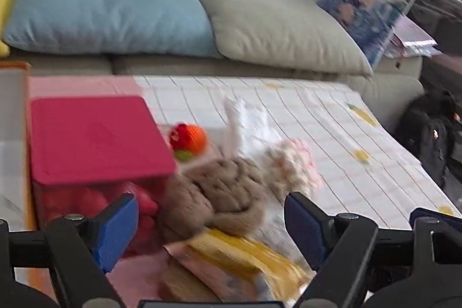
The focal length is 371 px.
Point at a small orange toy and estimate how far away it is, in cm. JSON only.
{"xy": [189, 138], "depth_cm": 47.7}
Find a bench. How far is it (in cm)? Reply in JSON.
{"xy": [383, 157], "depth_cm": 62.9}
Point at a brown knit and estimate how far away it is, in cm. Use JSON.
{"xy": [214, 195], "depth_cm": 36.1}
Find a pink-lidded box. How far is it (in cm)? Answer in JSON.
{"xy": [98, 138], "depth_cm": 31.2}
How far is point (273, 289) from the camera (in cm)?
27.0
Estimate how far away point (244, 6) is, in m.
0.81
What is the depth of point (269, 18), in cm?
80.1
